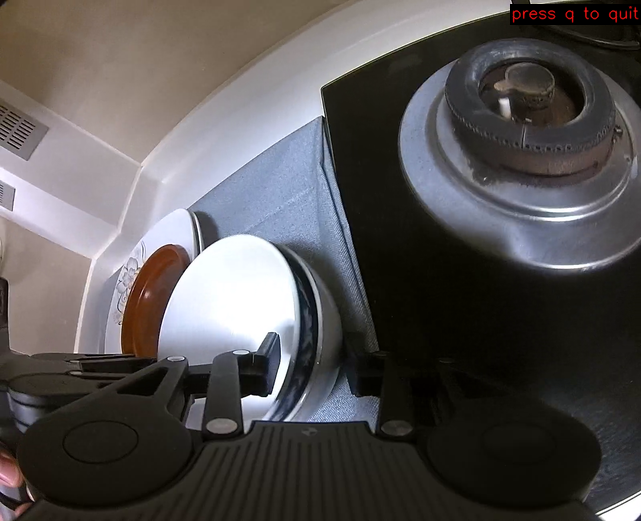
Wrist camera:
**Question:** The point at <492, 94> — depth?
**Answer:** Roughly 5.1 inches

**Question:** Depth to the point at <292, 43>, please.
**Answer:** Roughly 11.8 inches

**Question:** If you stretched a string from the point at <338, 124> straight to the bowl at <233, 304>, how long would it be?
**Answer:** Roughly 7.1 inches

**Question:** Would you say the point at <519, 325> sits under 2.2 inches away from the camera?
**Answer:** No

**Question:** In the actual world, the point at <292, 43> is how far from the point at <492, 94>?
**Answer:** Roughly 11.0 inches

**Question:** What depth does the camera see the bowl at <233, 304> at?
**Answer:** Roughly 7.3 inches

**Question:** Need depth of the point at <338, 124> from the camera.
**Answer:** Roughly 9.8 inches

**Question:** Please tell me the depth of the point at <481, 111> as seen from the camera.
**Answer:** Roughly 5.1 inches

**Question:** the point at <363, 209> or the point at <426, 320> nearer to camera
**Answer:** The point at <426, 320>

